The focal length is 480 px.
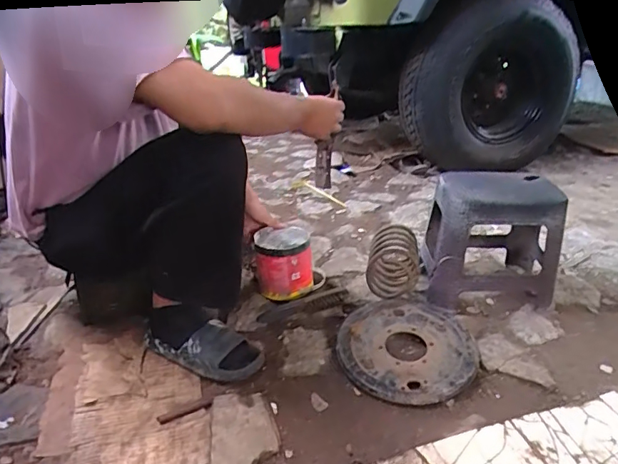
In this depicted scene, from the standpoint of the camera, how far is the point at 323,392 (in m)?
1.009

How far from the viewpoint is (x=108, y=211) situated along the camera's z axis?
940 mm

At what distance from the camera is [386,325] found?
3.742 ft

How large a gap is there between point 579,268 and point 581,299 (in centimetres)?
16.5

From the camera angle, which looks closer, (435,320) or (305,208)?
(435,320)

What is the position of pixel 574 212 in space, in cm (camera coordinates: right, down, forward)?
(93.7, -6.9, 171.1)

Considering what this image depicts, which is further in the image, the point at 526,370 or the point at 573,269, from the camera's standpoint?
the point at 573,269

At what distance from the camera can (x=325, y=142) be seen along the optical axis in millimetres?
1072

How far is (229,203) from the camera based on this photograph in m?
0.876

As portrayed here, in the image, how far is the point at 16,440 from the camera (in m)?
0.872

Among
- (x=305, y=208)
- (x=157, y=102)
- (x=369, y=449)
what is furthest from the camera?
(x=305, y=208)

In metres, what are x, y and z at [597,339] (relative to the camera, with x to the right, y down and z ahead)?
(0.658, 0.245, 1.104)

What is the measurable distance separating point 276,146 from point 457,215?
141.8 cm

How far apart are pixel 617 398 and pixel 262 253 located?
829mm

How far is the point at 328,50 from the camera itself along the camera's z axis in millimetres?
1731

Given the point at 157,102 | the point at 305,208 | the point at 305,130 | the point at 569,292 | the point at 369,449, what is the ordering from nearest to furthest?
the point at 157,102 → the point at 369,449 → the point at 305,130 → the point at 569,292 → the point at 305,208

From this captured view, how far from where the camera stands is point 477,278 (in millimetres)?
1185

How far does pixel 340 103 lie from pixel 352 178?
1.177 metres

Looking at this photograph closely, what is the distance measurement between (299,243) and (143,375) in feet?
1.573

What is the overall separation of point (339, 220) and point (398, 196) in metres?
0.276

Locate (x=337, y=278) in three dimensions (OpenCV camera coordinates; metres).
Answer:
(0.083, 0.134, 1.392)

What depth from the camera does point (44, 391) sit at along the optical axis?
98.2 centimetres

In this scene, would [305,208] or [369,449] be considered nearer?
[369,449]
